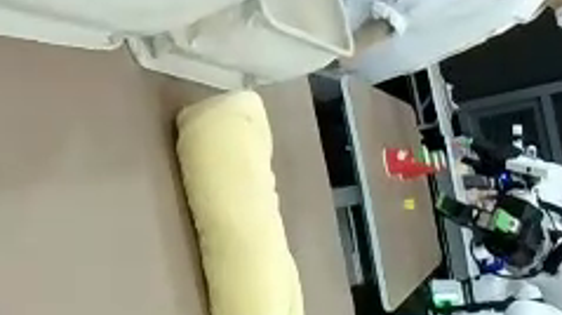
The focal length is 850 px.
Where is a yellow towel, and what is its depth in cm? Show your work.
Pixel: (241, 215)
Endpoints: (194, 231), (280, 215)
Size in the image = √((280 - 194)² + (231 - 215)²) = 87 px
Actual size ≈ 7.2 cm
Depth = focal length · actual size / size in the image = 850 · 7.2 / 87 = 70.3 cm
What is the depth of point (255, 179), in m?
0.693
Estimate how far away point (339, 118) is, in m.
2.181
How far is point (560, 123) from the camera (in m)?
3.996
